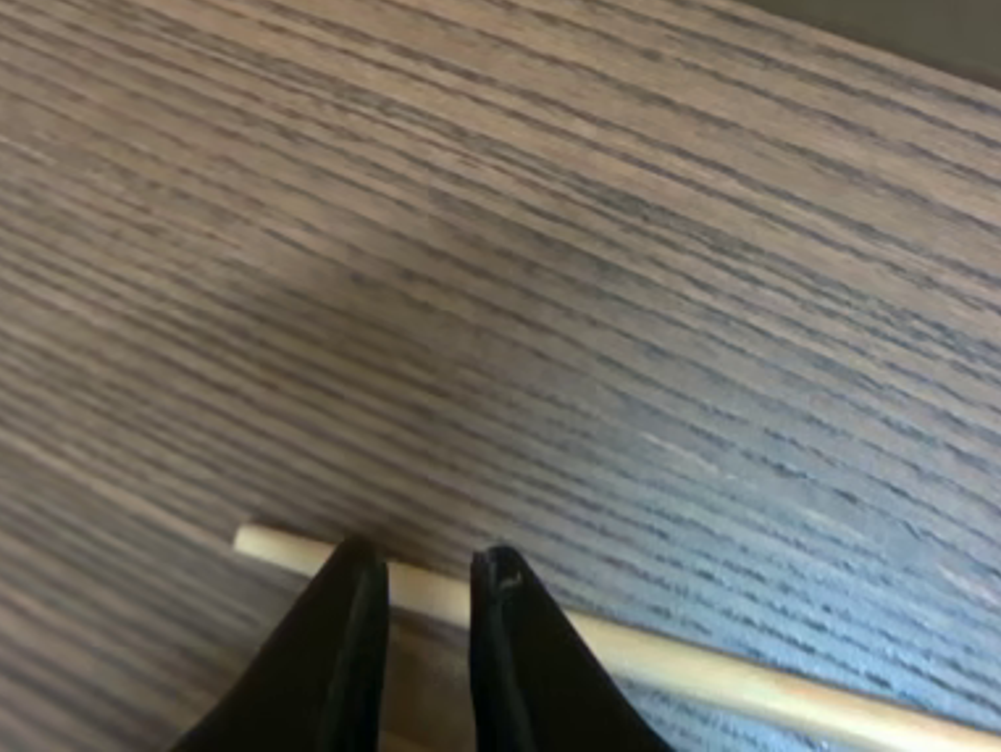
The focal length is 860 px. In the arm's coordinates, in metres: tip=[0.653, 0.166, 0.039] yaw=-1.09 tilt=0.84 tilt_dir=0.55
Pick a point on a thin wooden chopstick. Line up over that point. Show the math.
Thin wooden chopstick: pixel (718, 687)
Going straight down, the gripper lands at: (441, 591)
Offset right in the picture ~ 0.040 m
Offset up in the picture ~ -0.013 m
Picture right, in the arm's axes = (cos(yaw), sin(yaw)) = (cos(-1.09), sin(-1.09)) = (0.462, -0.887)
Picture up, in the arm's axes = (-sin(yaw), cos(yaw)) = (0.887, 0.462)
Move = offset right * picture right + offset up * picture up = 0.040 * (0.462, -0.887) + (-0.013) * (0.887, 0.462) = (0.007, -0.041) m
Target = tip + move = (0.653, 0.166) + (0.007, -0.041) = (0.660, 0.125) m
Length of the move = sqrt(0.007**2 + (-0.041)**2) = 0.042 m
Lined up before moving (within 0.02 m)? 0.042 >= 0.02, so no
